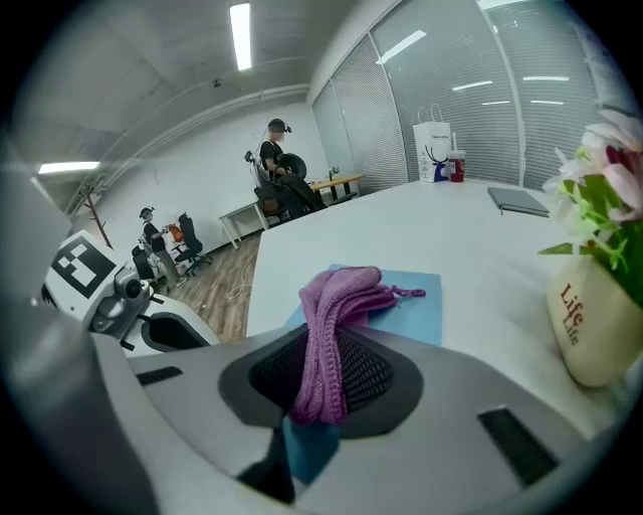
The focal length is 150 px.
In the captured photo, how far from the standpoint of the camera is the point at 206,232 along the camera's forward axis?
10.382 feet

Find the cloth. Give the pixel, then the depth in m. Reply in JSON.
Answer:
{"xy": [323, 338], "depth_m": 0.096}

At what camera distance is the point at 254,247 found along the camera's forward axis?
282.6 cm

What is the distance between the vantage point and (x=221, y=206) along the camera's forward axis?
10.113 feet

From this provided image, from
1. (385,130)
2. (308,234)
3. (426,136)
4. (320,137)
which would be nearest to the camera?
(308,234)

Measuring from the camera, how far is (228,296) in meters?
1.680

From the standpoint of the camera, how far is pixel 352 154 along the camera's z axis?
2.341 m

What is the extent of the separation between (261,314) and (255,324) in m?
0.017

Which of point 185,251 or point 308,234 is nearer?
point 308,234

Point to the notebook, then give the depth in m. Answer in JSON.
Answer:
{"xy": [416, 314], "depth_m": 0.128}

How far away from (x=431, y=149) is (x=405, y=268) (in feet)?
2.304

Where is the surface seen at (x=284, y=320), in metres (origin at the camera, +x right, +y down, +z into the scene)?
(-0.048, 0.082, 0.174)

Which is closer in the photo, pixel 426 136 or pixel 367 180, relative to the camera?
pixel 426 136

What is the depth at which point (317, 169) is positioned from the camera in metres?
3.434

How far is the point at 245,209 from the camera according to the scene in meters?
3.291

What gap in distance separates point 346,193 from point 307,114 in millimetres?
2644

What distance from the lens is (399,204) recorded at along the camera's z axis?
0.421 m

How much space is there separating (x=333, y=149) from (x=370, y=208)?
3.156m

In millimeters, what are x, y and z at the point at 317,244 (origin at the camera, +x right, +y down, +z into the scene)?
(-12, -18, 328)
